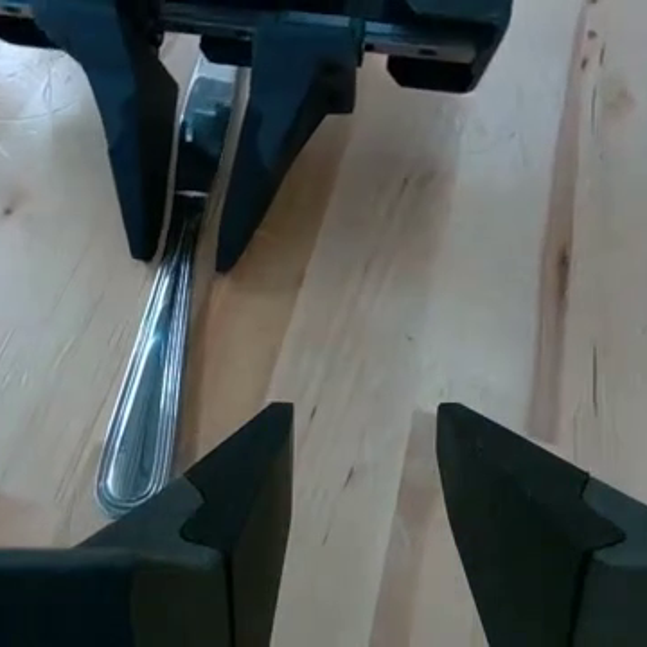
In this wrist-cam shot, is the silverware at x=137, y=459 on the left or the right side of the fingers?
Left!
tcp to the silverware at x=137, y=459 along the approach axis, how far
4.5 cm in the pointing direction.
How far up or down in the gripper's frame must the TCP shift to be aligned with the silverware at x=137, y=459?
Shift 3.6 cm down.
